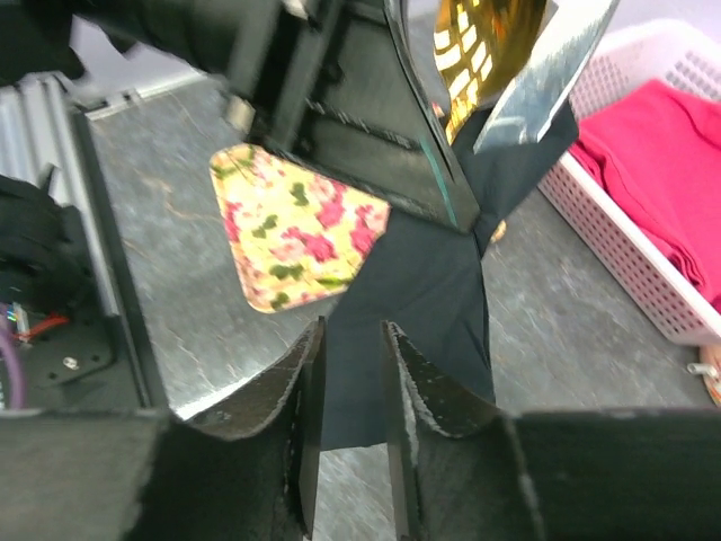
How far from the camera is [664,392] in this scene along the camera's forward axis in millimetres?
437

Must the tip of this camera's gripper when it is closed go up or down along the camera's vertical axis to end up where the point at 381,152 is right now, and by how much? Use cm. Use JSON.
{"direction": "up", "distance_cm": 7.0}

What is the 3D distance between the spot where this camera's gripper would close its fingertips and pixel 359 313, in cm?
5.0

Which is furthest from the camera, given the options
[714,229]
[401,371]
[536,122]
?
[714,229]

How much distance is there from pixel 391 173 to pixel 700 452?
0.160 metres

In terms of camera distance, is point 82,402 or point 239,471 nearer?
point 239,471

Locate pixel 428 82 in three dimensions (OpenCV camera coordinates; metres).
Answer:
(0.096, -0.259, 0.602)

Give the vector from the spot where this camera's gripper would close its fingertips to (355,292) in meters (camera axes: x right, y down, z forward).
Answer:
(0.001, -0.011, 0.050)

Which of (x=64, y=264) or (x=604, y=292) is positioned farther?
(x=604, y=292)

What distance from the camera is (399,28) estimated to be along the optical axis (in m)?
0.164

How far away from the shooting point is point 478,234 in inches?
7.17

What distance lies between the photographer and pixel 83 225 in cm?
49.0

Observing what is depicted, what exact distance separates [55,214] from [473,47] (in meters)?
0.372

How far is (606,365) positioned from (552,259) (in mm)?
125

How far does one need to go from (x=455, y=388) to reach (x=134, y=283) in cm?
45.4

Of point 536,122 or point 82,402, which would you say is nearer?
point 536,122

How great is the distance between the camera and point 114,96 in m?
0.582

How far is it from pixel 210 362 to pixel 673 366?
1.542ft

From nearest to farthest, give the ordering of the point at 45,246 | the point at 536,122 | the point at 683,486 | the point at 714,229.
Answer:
the point at 683,486
the point at 536,122
the point at 45,246
the point at 714,229

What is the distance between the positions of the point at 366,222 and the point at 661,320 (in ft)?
1.053

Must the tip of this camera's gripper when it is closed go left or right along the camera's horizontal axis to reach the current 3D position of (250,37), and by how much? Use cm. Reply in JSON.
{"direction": "left", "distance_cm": 3.7}

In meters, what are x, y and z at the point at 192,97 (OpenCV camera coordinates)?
(-0.218, -0.228, 0.574)

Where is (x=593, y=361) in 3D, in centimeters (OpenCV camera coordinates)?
(24.0, 9.2, 44.7)

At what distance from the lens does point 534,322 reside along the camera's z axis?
1.516 ft

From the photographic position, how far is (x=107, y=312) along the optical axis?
448 mm

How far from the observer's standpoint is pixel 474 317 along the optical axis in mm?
188

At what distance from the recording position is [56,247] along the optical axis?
1.232 feet
